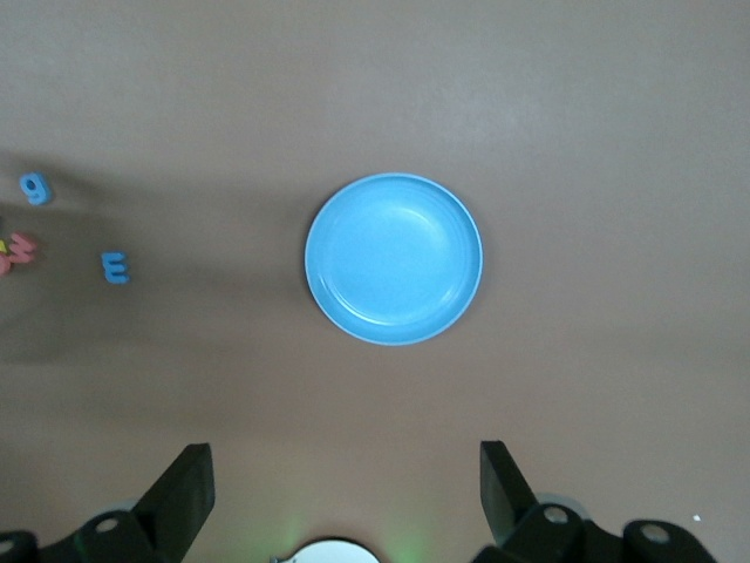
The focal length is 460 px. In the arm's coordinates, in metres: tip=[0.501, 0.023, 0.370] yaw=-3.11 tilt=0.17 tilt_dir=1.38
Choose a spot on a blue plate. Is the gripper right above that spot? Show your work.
Blue plate: at (394, 243)
Spot straight below the gripper: (376, 246)
Offset right in the image ≈ 0.021 m
Offset up in the image ≈ 0.003 m
Image right, in the arm's axes = (cos(yaw), sin(yaw)) = (cos(-3.11), sin(-3.11)) = (-1.000, -0.032)
Image up, in the arm's axes = (-sin(yaw), cos(yaw)) = (0.032, -1.000)
Move = offset right × image right + offset up × image up = 0.021 × (-1.000, -0.032) + 0.003 × (0.032, -1.000) = (-0.021, -0.004) m
Target = tip + move = (0.501, 0.023) + (-0.021, -0.004) = (0.480, 0.019) m
Distance to move = √((-0.021)² + (-0.004)²) = 0.021 m
Lined up (within 0.02 m)? 0.021 ≥ 0.02, so no
